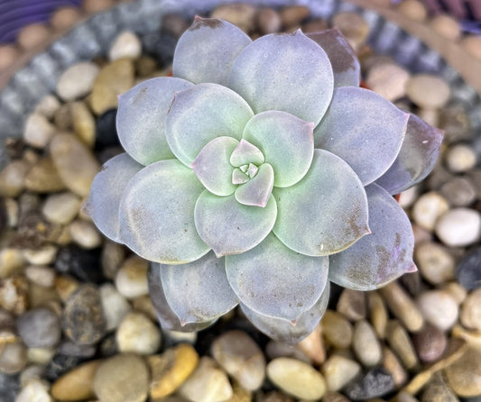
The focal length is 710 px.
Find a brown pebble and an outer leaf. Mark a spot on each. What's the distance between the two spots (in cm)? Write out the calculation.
Brown pebble: at (430, 342), depth: about 26.5 cm
Outer leaf: at (322, 208), depth: about 20.6 cm
Difference across the image: about 6.9 cm
Depth difference = 26.5 - 20.6 = 5.9 cm
Total distance = sqrt(difference across the image^2 + depth difference^2) = sqrt(6.9^2 + 5.9^2) = 9.1 cm
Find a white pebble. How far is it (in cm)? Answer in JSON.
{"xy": [77, 81], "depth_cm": 30.3}
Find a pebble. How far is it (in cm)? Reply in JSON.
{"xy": [74, 163], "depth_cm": 28.6}
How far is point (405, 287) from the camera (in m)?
0.28
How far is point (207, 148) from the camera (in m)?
0.21
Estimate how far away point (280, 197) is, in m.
0.21
